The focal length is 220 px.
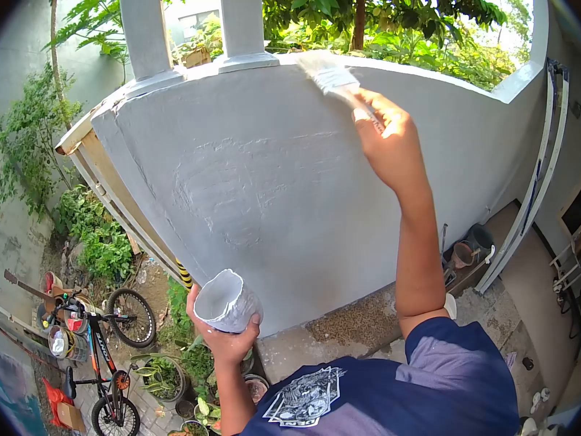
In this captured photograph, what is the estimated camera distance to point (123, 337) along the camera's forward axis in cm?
103.7

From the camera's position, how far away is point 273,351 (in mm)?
1316

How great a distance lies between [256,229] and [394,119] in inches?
16.29

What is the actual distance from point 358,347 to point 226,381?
4.316 ft

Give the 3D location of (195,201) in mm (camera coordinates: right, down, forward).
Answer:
(-188, -33, 413)

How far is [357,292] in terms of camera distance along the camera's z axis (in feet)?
4.868

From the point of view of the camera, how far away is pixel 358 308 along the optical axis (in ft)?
4.941

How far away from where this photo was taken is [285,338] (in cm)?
137.3

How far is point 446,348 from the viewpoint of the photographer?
190mm

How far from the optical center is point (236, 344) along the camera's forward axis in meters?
0.314

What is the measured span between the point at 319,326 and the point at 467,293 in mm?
1404

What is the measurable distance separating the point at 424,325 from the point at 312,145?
37.8cm

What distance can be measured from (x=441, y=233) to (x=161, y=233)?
1439 mm

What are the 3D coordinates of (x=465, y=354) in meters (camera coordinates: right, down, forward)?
(0.203, 0.157, 0.161)

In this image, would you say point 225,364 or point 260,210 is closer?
point 225,364

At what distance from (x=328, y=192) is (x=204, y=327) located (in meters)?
0.423

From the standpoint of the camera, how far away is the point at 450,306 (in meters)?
1.382

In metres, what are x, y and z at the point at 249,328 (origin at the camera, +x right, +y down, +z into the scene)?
(-0.065, 0.174, 0.317)

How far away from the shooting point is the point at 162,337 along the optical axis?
1358 mm
